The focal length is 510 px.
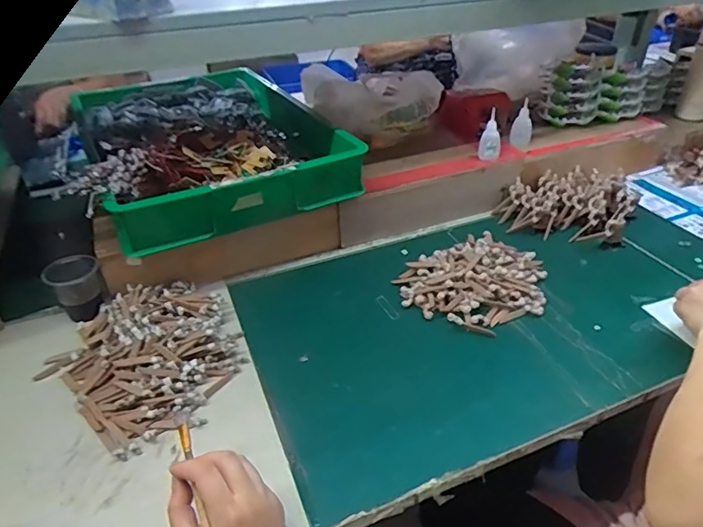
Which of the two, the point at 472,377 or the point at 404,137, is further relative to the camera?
the point at 404,137

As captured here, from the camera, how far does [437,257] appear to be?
77.2 centimetres

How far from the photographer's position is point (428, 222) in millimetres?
886

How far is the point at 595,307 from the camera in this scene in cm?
69.7

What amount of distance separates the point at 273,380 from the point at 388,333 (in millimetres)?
166

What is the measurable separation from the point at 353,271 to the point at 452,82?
0.700 m

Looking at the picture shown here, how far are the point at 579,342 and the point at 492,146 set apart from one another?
0.378 metres

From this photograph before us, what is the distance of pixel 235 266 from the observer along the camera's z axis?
0.772 meters

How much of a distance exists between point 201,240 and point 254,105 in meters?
0.517

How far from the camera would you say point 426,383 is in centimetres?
60.6

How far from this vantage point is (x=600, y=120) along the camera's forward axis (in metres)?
1.005

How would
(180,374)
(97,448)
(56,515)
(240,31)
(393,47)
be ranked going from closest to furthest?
(56,515)
(97,448)
(180,374)
(240,31)
(393,47)

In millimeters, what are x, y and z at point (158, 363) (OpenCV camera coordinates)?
(-227, 118, 596)

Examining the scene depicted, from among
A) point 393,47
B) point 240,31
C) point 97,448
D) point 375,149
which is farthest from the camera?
point 393,47

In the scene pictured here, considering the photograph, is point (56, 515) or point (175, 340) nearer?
point (56, 515)

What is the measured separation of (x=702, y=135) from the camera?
3.492 ft

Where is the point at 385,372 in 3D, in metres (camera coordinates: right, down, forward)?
(0.042, 0.135, 0.628)

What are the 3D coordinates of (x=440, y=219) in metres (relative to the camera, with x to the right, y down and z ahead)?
(0.158, -0.078, 0.898)

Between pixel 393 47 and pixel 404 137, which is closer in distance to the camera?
pixel 404 137

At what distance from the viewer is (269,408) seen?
0.574 m

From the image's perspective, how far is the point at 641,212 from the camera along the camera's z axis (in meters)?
0.868

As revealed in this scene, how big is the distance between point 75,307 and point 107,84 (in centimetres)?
57.6

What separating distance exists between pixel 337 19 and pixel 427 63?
0.646 meters
